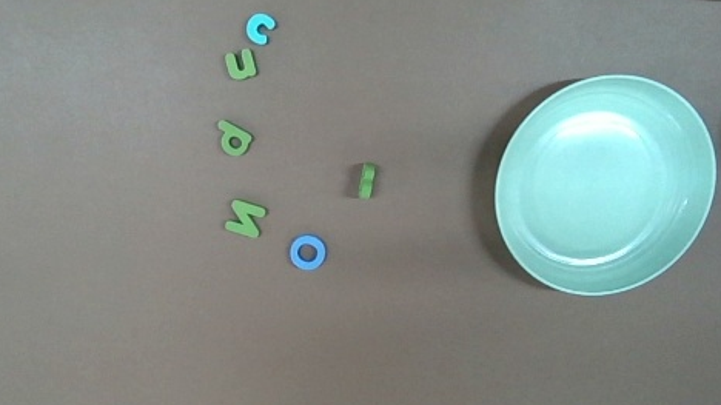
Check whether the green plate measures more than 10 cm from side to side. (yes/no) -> Yes.
